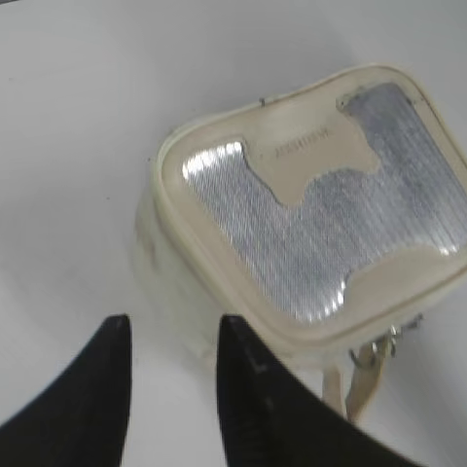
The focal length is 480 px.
Lining my fingers up with the pulls at [385, 343] takes a sideways move of 6.3 in right.
Depth-wise, along the approach, the pulls at [385, 343] lies in front of the fingers by 8.0 in.
